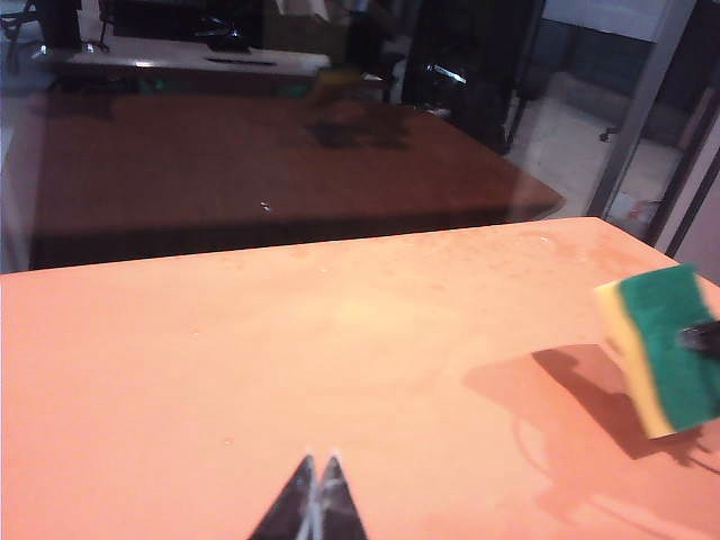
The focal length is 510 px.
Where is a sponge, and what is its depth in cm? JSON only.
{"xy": [663, 350], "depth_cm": 31.5}
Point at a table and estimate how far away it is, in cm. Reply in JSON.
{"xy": [226, 370], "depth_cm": 36.2}
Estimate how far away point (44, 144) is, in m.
0.650
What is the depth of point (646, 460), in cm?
34.6
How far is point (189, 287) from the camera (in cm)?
43.7
